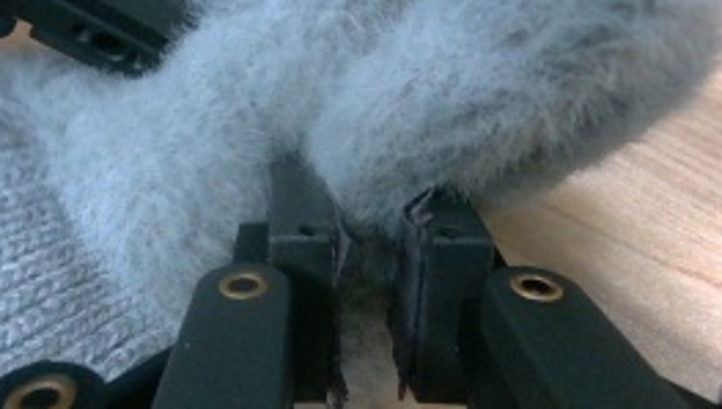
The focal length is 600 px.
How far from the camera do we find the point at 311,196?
8.3 centimetres

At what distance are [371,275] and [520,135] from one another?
1.16 inches

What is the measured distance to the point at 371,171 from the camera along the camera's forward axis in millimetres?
84

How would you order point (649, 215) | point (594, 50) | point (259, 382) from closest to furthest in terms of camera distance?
point (259, 382)
point (594, 50)
point (649, 215)

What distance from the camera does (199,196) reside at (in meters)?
0.093

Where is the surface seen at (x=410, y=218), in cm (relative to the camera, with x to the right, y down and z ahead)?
(0.6, 0.2, 8.2)

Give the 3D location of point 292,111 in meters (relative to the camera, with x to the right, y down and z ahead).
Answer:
(-0.011, -0.015, 0.092)

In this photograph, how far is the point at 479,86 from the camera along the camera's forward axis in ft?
0.256

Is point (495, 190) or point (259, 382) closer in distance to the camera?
point (259, 382)

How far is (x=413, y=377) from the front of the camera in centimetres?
8.2

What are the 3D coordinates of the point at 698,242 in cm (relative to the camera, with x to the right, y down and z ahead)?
(6.3, 0.7, 12.0)

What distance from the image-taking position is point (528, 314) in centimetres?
6.7

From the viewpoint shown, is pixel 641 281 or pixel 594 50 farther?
pixel 641 281

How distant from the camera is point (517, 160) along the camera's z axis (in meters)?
0.087

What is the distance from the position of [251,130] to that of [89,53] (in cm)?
3.1

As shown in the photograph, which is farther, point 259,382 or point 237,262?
point 237,262

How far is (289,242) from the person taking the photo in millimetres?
72

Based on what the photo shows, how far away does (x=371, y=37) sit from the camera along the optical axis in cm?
9.0

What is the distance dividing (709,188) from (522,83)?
66 millimetres

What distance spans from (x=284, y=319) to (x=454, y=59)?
40mm

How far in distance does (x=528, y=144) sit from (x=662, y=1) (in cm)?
2.3

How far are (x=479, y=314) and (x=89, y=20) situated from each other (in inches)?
2.80

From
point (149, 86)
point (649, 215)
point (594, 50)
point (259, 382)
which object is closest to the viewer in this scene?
point (259, 382)
